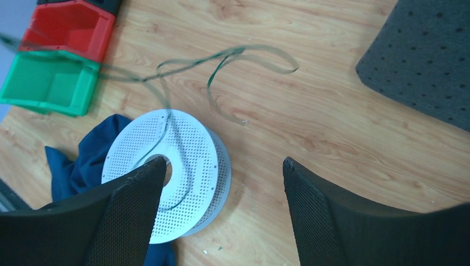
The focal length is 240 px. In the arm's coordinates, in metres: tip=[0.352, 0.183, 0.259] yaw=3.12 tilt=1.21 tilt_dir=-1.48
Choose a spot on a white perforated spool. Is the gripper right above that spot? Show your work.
White perforated spool: at (187, 146)
Spot straight below the gripper: (271, 193)
Gap right in the picture: about -0.112 m
Gap up in the picture: about 0.064 m
Picture right, in the arm's axes = (cos(yaw), sin(yaw)) = (cos(3.12), sin(3.12)) = (-1.000, 0.022)
Picture up, in the arm's axes = (-sin(yaw), cos(yaw)) = (-0.022, -1.000)
Move = gap right * picture right + gap up * picture up = -0.112 * (-1.000, 0.022) + 0.064 * (-0.022, -1.000) = (0.111, -0.066) m
New position = tip + move = (0.352, 0.183) + (0.111, -0.066) = (0.463, 0.117) m
Distance to move = sqrt(0.111^2 + (-0.066)^2) = 0.129 m
Lined up (within 0.02 m)? 0.129 >= 0.02, so no
